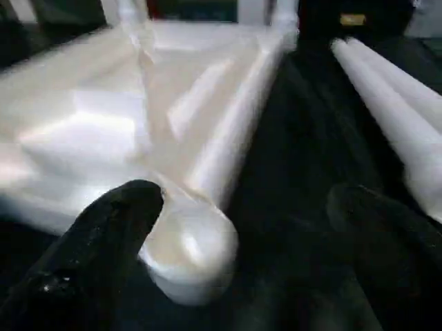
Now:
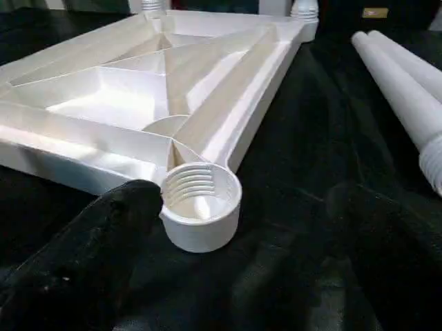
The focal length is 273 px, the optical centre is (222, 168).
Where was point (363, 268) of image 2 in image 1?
on the gripper
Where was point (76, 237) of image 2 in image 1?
on the gripper
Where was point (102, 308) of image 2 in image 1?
on the gripper
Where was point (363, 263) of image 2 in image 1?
on the gripper
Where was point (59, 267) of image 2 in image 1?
on the gripper
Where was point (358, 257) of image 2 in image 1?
on the gripper
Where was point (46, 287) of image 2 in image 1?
on the gripper
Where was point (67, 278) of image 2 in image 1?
on the gripper
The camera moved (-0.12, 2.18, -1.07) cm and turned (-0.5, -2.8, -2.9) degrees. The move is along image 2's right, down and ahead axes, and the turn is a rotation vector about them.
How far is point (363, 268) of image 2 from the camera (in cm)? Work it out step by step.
Match in image 1: it moves with the camera, so can't triangulate
Depth: about 7.8 cm
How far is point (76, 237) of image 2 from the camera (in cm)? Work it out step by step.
Match in image 1: it moves with the camera, so can't triangulate
Depth: about 6.9 cm
